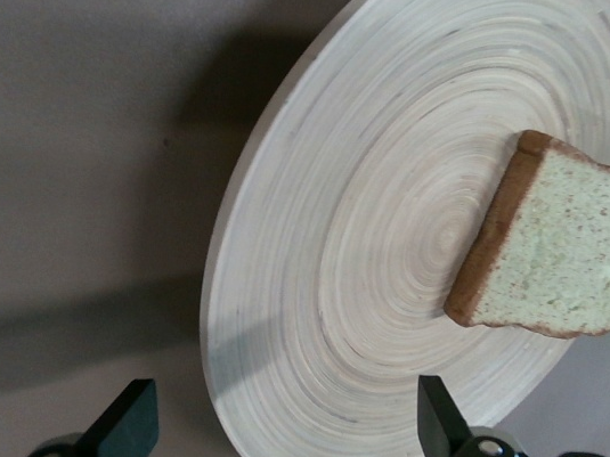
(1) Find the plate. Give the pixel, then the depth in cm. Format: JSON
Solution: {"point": [383, 271], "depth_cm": 22.8}
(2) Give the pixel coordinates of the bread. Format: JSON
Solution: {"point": [569, 249]}
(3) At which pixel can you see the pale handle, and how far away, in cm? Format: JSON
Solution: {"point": null, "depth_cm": null}
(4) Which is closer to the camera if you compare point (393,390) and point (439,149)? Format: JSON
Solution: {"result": "point (439,149)"}
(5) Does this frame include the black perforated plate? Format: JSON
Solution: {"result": false}
